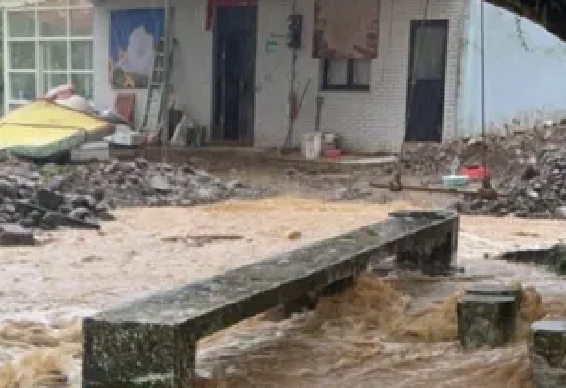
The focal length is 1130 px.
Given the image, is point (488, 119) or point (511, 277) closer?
point (511, 277)

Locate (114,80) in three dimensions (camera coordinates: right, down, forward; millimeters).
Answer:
(-3517, -2363, 23326)

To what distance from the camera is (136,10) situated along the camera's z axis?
22868mm

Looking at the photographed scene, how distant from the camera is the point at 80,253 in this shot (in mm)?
11171

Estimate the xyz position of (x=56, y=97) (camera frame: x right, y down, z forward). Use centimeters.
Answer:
(-409, -175, 2013)

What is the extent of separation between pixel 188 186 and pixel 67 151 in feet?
8.82

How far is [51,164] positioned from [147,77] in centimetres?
552

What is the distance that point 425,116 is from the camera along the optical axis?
756 inches

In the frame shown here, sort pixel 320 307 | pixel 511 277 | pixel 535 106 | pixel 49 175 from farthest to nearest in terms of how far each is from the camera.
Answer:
pixel 535 106
pixel 49 175
pixel 511 277
pixel 320 307

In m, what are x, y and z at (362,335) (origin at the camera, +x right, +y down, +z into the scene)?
(0.43, 0.77, 6.21)

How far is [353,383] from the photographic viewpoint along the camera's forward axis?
5.31 meters

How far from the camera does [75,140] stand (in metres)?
17.9

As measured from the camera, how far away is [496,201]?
48.6 ft

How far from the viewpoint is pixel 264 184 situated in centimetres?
1703

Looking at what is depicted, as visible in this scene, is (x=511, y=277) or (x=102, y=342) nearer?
(x=102, y=342)

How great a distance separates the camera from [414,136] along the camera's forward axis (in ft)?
63.3

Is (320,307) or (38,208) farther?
(38,208)

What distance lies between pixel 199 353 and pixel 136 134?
15071 mm

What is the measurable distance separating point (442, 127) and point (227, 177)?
3824mm

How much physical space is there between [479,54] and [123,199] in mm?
6843

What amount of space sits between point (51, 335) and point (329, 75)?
13.3 m

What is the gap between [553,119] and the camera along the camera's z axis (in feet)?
64.1

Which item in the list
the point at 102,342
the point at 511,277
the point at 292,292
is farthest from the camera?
the point at 511,277
